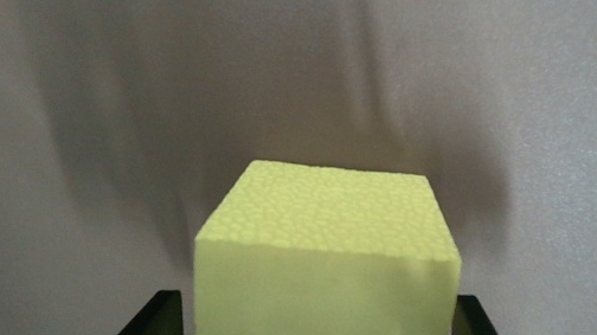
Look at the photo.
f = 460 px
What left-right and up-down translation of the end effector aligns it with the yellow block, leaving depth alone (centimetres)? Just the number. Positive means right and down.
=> [0.6, -4.0]
